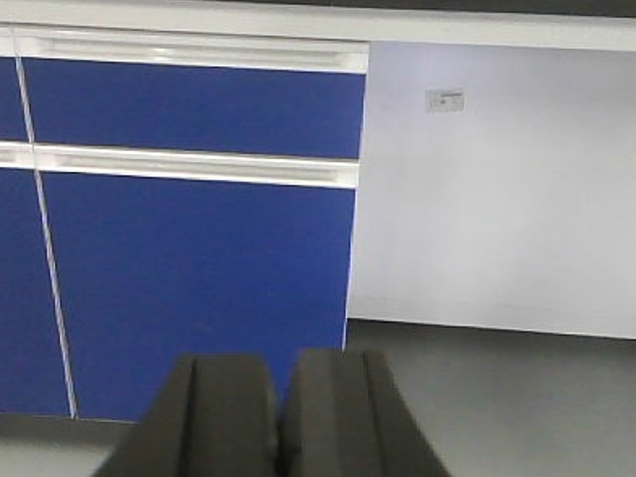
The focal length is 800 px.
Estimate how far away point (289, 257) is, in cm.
101.1
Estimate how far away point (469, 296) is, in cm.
141.8
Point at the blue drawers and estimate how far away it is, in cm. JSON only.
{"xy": [182, 106], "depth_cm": 91.7}
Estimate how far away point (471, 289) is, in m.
1.411
